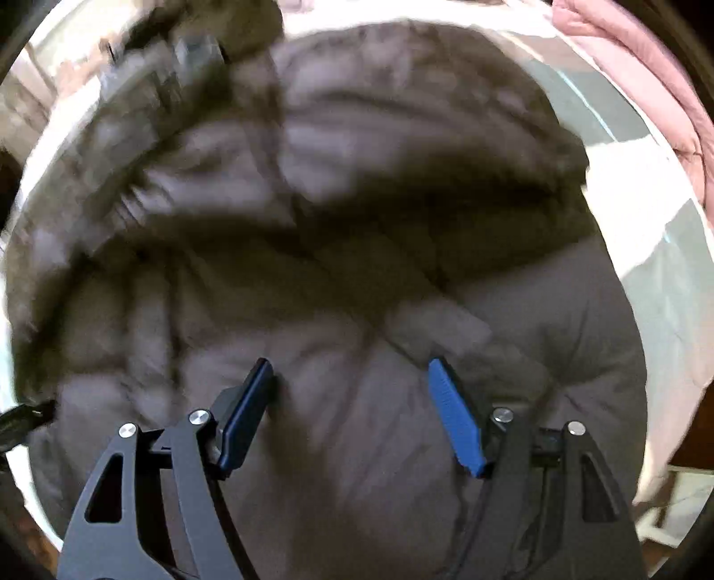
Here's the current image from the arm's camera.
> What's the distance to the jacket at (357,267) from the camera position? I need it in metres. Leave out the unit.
0.139
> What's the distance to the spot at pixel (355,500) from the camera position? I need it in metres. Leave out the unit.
0.097
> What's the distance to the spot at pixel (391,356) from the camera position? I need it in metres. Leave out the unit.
0.123
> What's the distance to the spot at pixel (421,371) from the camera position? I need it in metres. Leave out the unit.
0.119
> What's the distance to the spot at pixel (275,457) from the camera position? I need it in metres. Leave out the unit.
0.105
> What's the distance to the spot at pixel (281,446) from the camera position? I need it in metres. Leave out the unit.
0.107
